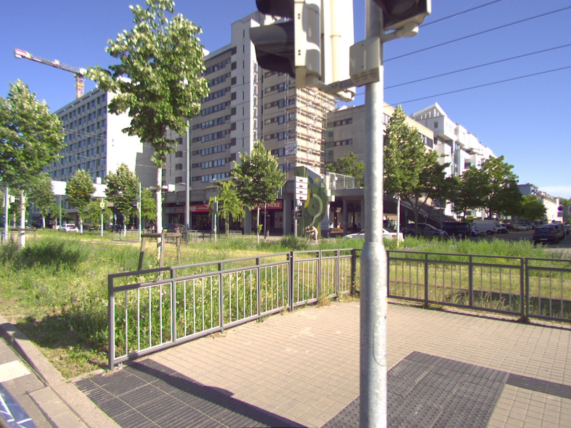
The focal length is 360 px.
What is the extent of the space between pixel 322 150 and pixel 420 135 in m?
49.5

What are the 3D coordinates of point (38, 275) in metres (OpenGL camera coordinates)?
(-5.77, -1.39, -8.18)

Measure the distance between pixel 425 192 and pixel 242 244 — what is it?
84.9 ft

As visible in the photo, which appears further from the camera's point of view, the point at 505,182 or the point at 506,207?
the point at 506,207

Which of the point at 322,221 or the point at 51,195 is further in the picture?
the point at 51,195

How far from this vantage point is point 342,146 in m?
62.3

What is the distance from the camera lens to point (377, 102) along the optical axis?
208 centimetres

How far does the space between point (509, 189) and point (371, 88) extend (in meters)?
75.7

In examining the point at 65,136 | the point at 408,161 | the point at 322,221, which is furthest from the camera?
the point at 322,221

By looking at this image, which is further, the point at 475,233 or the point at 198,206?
the point at 198,206

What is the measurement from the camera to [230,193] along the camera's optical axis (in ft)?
137

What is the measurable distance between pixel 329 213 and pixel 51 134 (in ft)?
99.0

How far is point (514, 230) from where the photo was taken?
7727cm

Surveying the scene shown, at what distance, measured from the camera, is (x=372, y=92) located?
2.14 meters

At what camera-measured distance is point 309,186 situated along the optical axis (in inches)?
1632

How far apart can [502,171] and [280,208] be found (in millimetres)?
45344

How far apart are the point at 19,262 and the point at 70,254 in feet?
5.57

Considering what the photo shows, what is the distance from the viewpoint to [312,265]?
12107 millimetres

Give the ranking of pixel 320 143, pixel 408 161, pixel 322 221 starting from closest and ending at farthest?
pixel 408 161
pixel 322 221
pixel 320 143

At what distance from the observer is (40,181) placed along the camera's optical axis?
42.6 ft

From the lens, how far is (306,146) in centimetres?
6130

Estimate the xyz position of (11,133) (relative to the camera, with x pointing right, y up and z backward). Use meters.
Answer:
(-9.27, 2.64, -11.83)

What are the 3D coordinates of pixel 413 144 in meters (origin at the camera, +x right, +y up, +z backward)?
(5.77, 3.03, -16.10)
